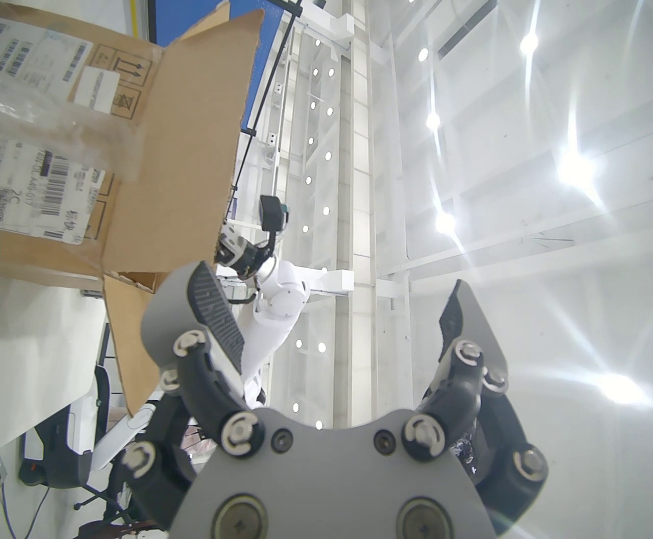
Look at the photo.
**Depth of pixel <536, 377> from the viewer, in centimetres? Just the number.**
271.3

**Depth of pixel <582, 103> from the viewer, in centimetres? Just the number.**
243.9

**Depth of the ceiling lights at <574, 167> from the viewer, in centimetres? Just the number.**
255.2

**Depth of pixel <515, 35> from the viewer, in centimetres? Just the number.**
298.6

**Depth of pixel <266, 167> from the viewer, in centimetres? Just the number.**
612.2

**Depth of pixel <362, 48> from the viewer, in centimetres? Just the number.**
529.2

